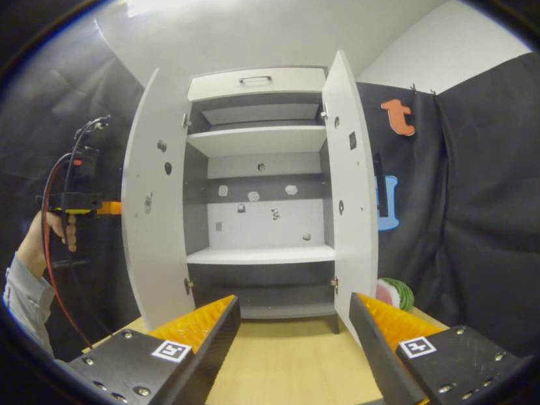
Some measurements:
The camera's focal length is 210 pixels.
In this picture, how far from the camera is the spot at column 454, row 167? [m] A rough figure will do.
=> 0.81 m.
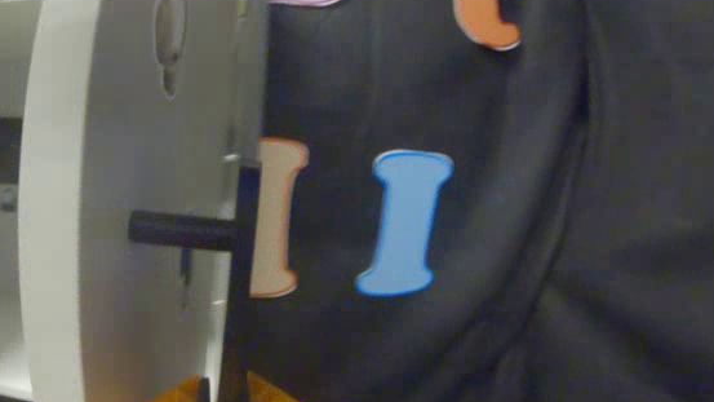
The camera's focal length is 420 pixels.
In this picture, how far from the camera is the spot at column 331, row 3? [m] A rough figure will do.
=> 0.70 m.
